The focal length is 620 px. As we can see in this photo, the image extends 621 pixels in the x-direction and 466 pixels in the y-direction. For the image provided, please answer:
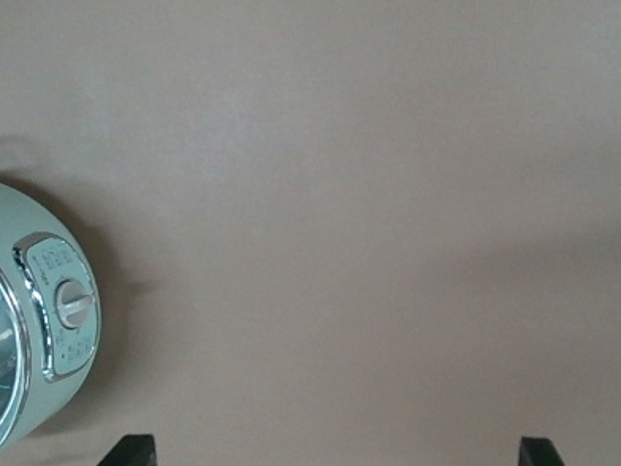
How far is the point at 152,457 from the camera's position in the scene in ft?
0.527

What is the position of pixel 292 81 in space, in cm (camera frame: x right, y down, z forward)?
(-1.5, -13.6, 56.0)

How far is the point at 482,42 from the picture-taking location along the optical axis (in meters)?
0.533

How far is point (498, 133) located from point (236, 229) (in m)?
0.257

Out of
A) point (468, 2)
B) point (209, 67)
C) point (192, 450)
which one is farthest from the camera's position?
point (192, 450)

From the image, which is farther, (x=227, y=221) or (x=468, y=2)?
(x=227, y=221)

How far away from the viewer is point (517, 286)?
1.839 feet

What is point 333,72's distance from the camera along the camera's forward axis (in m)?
0.554

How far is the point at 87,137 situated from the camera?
59.2cm

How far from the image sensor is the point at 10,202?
54.9 centimetres

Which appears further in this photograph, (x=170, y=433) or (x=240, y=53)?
(x=170, y=433)

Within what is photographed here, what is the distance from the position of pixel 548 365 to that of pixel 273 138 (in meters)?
0.338

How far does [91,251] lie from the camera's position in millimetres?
609

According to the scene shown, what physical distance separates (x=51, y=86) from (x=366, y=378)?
400 millimetres

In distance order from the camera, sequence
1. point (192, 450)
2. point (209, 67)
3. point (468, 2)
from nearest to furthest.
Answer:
1. point (468, 2)
2. point (209, 67)
3. point (192, 450)

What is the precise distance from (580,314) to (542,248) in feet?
0.246

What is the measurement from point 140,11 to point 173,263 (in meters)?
0.231

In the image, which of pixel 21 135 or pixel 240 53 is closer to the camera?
pixel 240 53

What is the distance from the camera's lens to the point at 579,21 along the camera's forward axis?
0.520 m

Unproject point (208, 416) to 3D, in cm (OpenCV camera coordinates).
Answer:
(-10.0, 18.1, 62.0)

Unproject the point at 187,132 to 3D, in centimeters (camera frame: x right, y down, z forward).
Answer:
(-11.1, -9.2, 57.9)

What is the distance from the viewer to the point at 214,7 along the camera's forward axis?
1.833 ft

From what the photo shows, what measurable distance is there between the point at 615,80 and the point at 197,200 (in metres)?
0.396
